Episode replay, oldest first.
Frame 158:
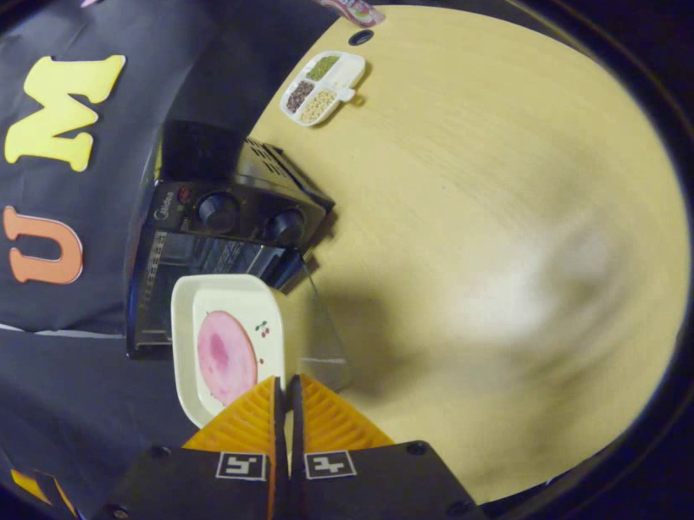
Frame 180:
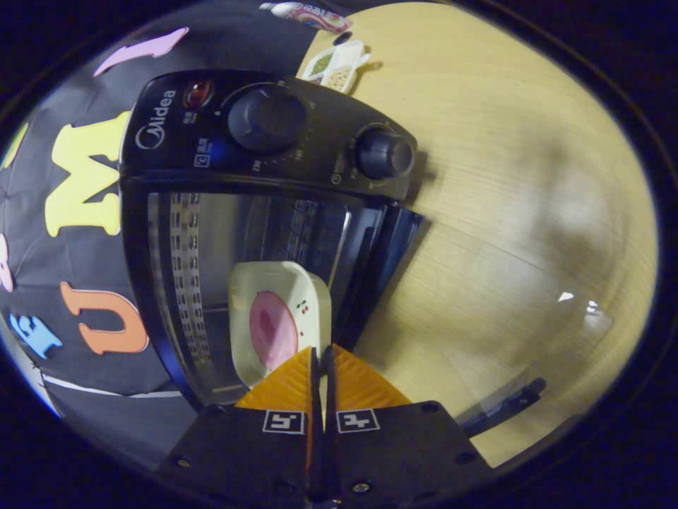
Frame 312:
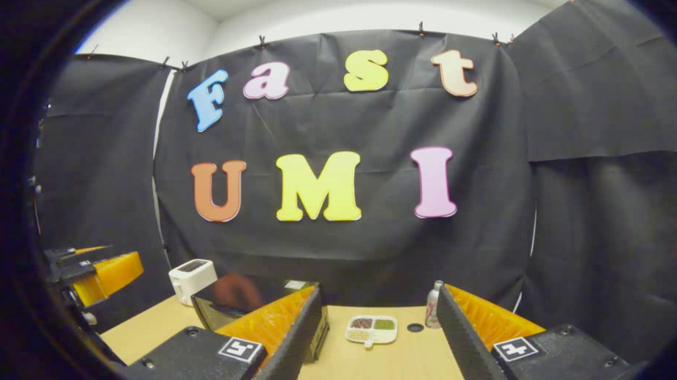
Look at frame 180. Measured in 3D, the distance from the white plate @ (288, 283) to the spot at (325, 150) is 0.11 metres.
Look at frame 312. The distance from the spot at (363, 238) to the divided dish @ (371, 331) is 0.39 metres.
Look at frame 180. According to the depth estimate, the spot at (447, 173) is 0.15 metres from the camera.
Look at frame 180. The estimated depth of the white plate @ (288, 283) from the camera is 0.17 metres.
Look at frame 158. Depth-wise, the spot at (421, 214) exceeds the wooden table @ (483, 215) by 0.04 metres.
